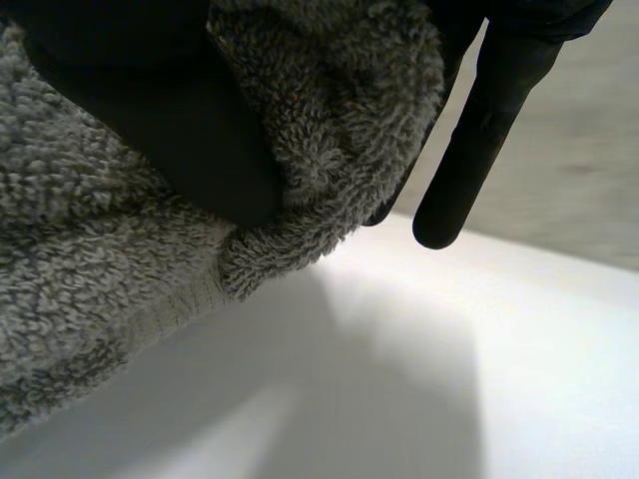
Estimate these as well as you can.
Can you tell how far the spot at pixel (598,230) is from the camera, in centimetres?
48 cm.

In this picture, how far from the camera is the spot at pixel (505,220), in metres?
Estimated at 0.51 m.

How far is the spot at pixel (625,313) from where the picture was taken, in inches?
The spot at pixel (625,313) sits about 13 in away.

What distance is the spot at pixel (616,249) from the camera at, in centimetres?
The spot at pixel (616,249) sits about 48 cm away.

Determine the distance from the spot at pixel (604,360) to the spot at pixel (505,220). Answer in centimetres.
I'd say 28 cm.

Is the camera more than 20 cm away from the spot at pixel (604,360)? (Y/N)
Y

